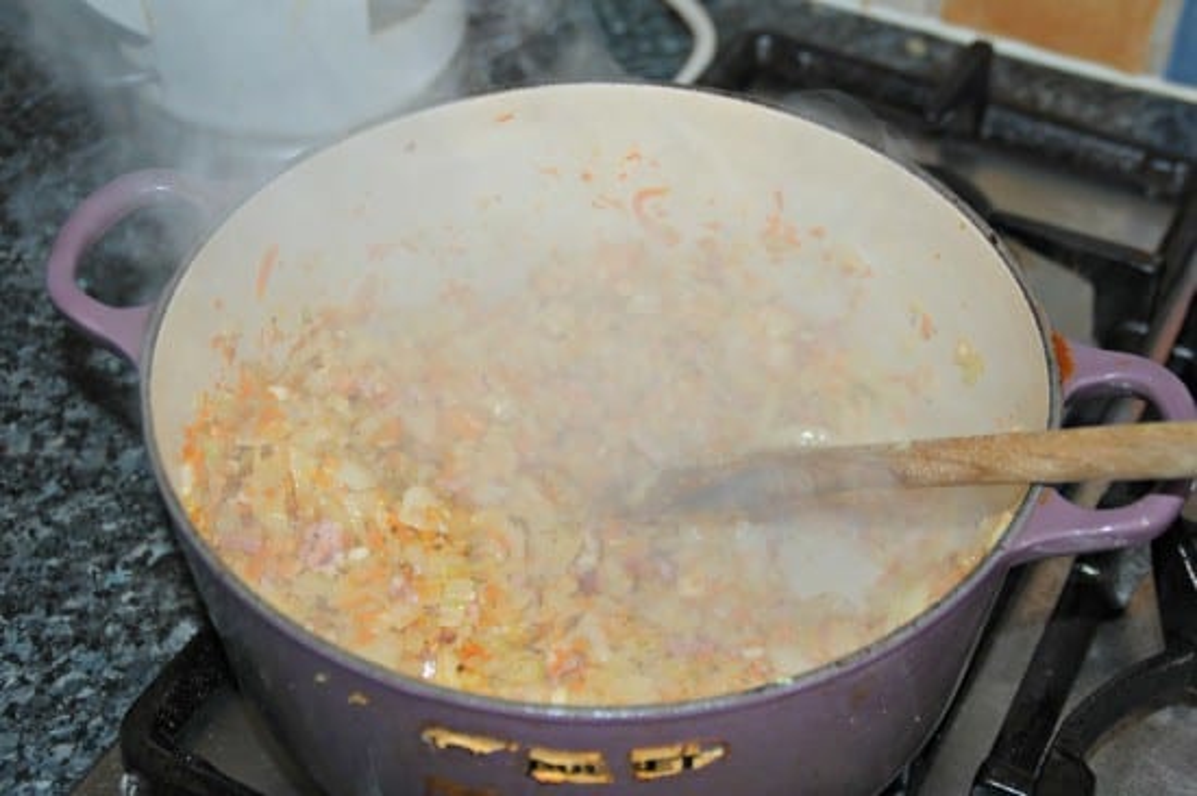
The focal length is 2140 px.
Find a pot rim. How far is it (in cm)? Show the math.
Position in the image: (623, 710)
Edge pixels: (166, 501), (1054, 423)
Size in the image = sqrt((1054 - 166)**2 + (501 - 423)**2) = 891 px
Real size ~ 24.5 cm
Depth = focal length * real size / size in the image = 2140 * 24.5 / 891 = 58.8 cm
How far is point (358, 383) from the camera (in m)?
0.81
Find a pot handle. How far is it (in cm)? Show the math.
Position in the image: (92, 229)
Edge pixels: (79, 327), (153, 170)
Size in the image = sqrt((153 - 79)**2 + (327 - 170)**2) = 174 px
Real size ~ 5.6 cm
Depth = focal length * real size / size in the image = 2140 * 5.6 / 174 = 68.9 cm
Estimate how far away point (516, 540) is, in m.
0.76
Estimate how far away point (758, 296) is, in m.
0.86
